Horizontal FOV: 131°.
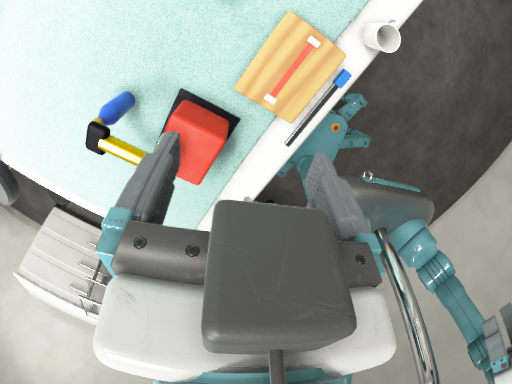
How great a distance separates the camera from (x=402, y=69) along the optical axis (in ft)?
3.62

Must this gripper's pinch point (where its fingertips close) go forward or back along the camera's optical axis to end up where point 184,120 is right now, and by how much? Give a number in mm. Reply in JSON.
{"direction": "forward", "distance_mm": 292}

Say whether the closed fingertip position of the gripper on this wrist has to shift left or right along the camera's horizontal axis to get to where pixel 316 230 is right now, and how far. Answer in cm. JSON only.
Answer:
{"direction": "right", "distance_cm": 2.2}

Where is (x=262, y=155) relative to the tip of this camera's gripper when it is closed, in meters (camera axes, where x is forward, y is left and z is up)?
(0.523, -0.027, 0.088)

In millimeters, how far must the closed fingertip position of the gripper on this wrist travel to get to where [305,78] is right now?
434

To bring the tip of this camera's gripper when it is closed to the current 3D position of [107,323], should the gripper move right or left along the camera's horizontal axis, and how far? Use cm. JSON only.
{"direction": "left", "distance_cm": 3.3}

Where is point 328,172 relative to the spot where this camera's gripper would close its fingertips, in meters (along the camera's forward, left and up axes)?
(-0.020, -0.053, -0.012)

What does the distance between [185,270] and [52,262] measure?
7.719 feet

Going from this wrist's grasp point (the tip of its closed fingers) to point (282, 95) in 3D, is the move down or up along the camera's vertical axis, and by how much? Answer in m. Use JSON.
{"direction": "up", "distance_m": 0.215}

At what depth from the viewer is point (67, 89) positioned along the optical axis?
1.477ft

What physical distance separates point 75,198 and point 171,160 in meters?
1.00

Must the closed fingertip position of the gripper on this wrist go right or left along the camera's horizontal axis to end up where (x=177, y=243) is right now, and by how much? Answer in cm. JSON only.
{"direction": "left", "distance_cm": 1.9}

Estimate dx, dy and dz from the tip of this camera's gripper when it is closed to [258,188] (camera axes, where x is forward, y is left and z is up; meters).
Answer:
(0.611, -0.015, -0.012)

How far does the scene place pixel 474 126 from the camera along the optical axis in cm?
132.0

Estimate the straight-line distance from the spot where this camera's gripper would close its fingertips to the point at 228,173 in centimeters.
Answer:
54.0

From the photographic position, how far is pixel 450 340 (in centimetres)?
135.4

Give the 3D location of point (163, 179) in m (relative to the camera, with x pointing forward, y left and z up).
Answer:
(0.106, 0.047, 0.006)

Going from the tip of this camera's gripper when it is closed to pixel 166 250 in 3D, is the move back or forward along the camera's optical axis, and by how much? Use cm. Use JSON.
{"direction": "back", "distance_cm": 9.1}

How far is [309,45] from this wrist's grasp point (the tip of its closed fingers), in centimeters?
43.4

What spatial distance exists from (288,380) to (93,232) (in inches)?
98.29
